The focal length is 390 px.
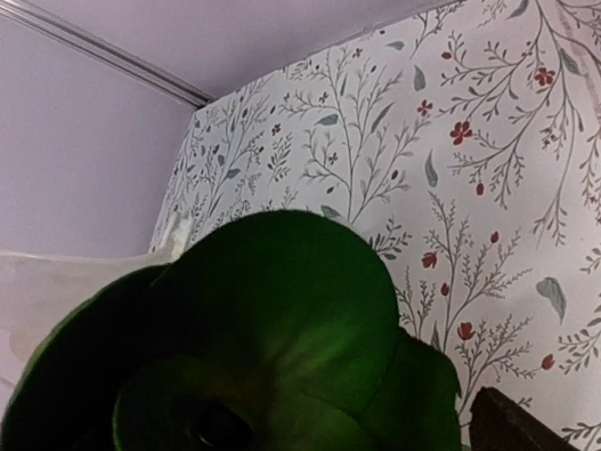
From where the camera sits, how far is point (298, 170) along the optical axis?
0.401 m

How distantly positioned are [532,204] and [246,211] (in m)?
0.315

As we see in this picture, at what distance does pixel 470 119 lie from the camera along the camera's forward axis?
0.263 meters

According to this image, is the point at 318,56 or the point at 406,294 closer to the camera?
the point at 406,294

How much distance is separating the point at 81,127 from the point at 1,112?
0.153 metres

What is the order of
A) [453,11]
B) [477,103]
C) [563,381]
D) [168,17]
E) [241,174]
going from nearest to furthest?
[563,381], [477,103], [453,11], [241,174], [168,17]

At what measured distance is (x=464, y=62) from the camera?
0.920 ft

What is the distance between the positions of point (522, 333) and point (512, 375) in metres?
0.025

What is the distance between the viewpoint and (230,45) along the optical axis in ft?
1.880

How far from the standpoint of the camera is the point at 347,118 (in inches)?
14.53

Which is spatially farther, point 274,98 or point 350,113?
point 274,98

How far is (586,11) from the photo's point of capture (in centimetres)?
20.3

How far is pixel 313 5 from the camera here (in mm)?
447

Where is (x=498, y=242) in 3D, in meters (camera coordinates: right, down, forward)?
(0.124, 0.011, 0.222)

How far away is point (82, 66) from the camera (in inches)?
23.63

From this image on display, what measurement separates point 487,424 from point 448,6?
0.357 m

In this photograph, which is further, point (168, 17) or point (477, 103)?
point (168, 17)

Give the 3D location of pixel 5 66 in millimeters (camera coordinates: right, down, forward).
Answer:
(-515, -272, 503)

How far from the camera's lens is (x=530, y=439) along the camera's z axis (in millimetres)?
64

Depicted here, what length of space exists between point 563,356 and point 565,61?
0.196 m

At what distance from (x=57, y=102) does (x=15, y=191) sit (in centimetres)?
17.3

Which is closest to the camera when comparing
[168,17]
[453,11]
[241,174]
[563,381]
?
[563,381]

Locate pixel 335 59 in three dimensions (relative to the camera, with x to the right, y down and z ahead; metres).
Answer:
(0.040, -0.188, 0.414)
